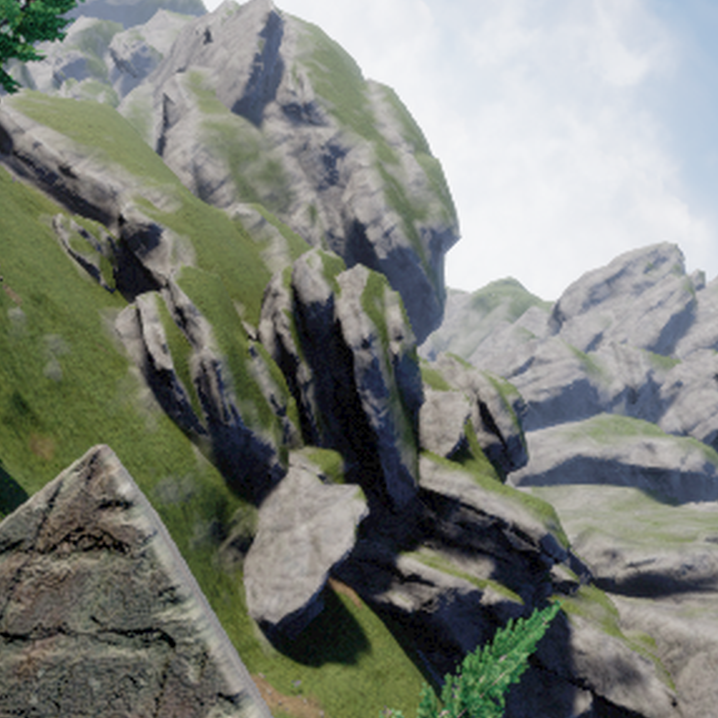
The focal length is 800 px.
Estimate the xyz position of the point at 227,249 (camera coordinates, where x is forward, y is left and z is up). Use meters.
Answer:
(64.58, 10.52, 9.11)

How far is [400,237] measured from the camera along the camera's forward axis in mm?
79056

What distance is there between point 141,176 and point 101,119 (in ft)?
28.0

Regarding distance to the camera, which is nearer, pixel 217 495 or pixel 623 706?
pixel 217 495

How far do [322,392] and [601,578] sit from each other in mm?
31692

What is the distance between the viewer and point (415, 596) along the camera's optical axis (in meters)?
59.0

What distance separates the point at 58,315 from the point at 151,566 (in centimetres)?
4750

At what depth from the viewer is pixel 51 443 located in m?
41.5

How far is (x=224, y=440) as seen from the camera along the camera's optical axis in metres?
53.9

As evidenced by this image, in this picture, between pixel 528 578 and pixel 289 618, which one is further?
pixel 528 578

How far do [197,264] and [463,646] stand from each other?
3284cm

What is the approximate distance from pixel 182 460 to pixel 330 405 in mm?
13142

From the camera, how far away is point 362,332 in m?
56.9

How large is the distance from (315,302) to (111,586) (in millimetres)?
54772

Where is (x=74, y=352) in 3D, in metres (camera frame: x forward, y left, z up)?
(47.32, 16.04, 0.81)

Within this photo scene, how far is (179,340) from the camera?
174 ft

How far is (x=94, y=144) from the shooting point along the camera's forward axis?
208ft

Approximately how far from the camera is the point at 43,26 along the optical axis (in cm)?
3157

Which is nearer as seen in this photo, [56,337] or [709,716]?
[56,337]

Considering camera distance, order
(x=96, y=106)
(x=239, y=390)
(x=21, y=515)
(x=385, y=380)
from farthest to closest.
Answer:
(x=96, y=106), (x=385, y=380), (x=239, y=390), (x=21, y=515)

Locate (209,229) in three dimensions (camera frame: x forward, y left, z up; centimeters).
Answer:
(6435, 1195, 1070)

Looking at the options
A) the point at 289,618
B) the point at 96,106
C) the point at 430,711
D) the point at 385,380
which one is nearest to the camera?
the point at 430,711

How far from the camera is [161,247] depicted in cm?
6021
